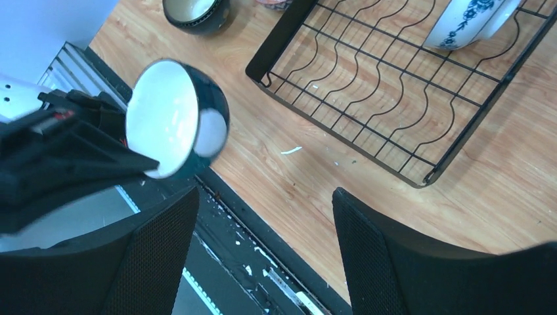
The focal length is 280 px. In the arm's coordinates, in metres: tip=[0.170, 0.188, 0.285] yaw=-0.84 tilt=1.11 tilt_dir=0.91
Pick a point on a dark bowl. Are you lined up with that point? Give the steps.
Dark bowl: pixel (198, 16)
Spot straight below the gripper: (336, 207)
Gap right in the picture ≈ -0.200 m
Gap up in the picture ≈ 0.306 m
Picture right, in the arm's axes = (cos(yaw), sin(yaw)) = (cos(-0.84), sin(-0.84)) = (0.667, -0.745)
Picture up, in the arm's axes = (-sin(yaw), cos(yaw)) = (0.745, 0.667)
Move = gap right · picture right + gap up · picture up = -0.200 · (0.667, -0.745) + 0.306 · (0.745, 0.667) = (0.095, 0.353) m
Target = tip + move = (0.170, 0.188) + (0.095, 0.353) = (0.265, 0.541) m
Distance to move = √(0.095² + 0.353²) = 0.366 m
Lined up (within 0.02 m)? 0.366 ≥ 0.02, so no
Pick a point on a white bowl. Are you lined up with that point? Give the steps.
White bowl: pixel (470, 20)
Spot straight below the gripper: (336, 207)
Gap right in the picture ≈ 0.160 m
Gap up in the picture ≈ 0.188 m
Picture right, in the arm's axes = (cos(yaw), sin(yaw)) = (cos(-0.84), sin(-0.84)) = (0.667, -0.745)
Picture up, in the arm's axes = (-sin(yaw), cos(yaw)) = (0.745, 0.667)
Move = gap right · picture right + gap up · picture up = 0.160 · (0.667, -0.745) + 0.188 · (0.745, 0.667) = (0.247, 0.006) m
Target = tip + move = (0.170, 0.188) + (0.247, 0.006) = (0.417, 0.194) m
Distance to move = √(0.247² + 0.006²) = 0.247 m
Lined up (within 0.02 m)? 0.247 ≥ 0.02, so no
